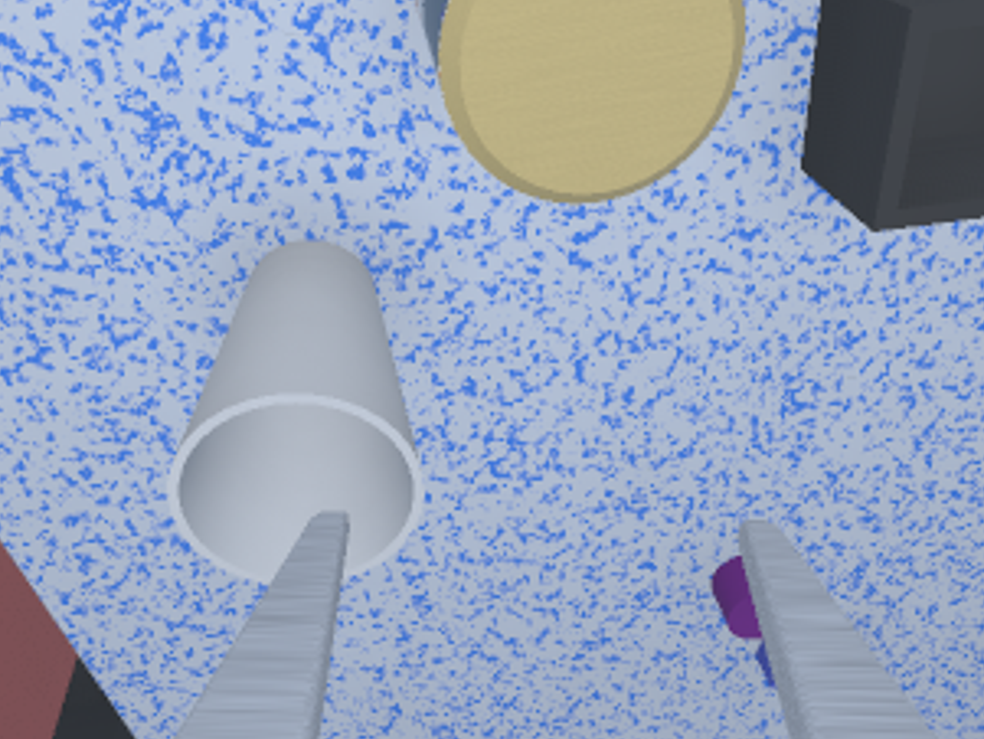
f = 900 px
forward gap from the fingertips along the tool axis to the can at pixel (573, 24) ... 109 mm.
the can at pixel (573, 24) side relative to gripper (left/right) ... Right.
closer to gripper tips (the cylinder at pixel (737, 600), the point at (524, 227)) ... The point at (524, 227).
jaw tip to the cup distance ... 208 mm.
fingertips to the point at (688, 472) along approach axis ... 217 mm.
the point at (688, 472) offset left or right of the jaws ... 89 mm right.
